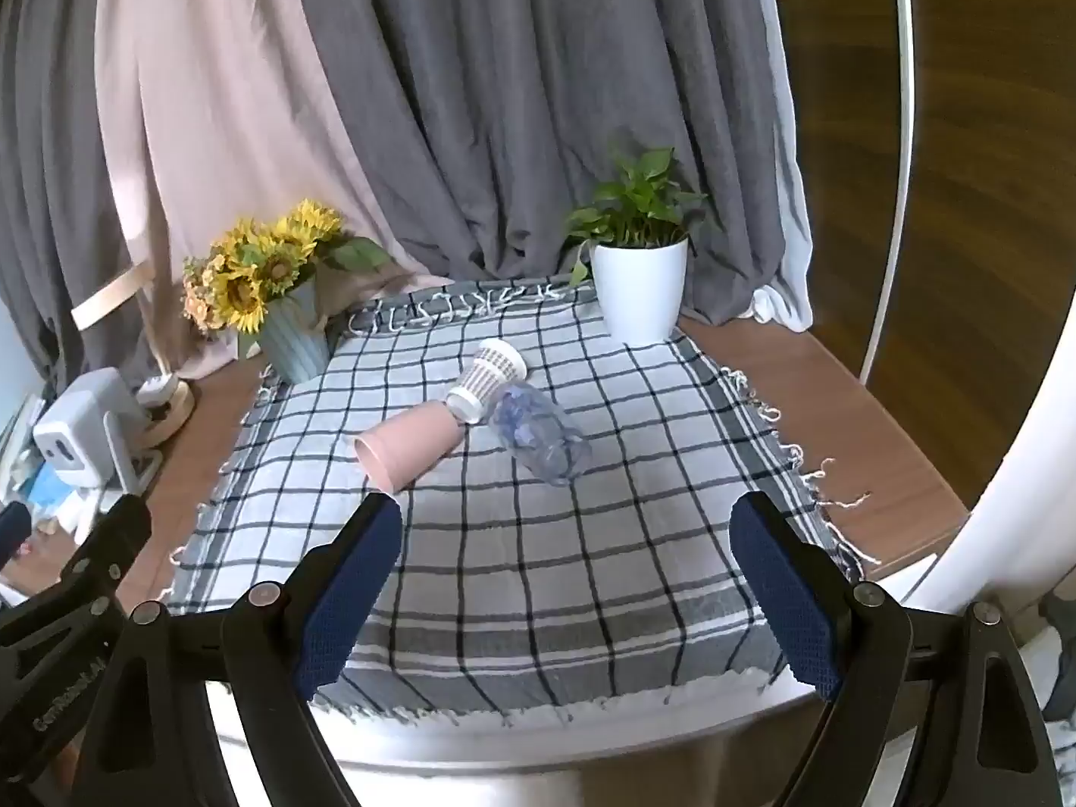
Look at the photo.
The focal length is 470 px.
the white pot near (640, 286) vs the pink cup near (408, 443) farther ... white pot
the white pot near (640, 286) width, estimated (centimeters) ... 12.0
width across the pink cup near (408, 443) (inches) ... 2.7
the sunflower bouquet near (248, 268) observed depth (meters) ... 0.508
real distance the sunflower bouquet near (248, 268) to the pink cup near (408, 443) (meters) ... 0.336
